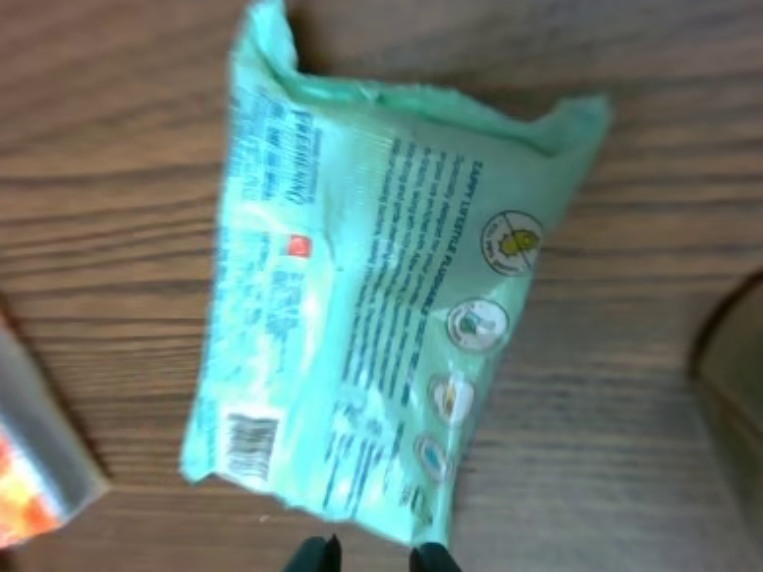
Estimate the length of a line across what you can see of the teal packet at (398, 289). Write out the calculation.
Real size: about 6.6 cm
Opposite edges: (219, 232), (513, 326)
Apparent size = sqrt((513 - 219)^2 + (326 - 232)^2) = 309 px
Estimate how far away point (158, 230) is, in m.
0.171
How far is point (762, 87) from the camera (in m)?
0.129
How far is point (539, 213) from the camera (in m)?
0.120
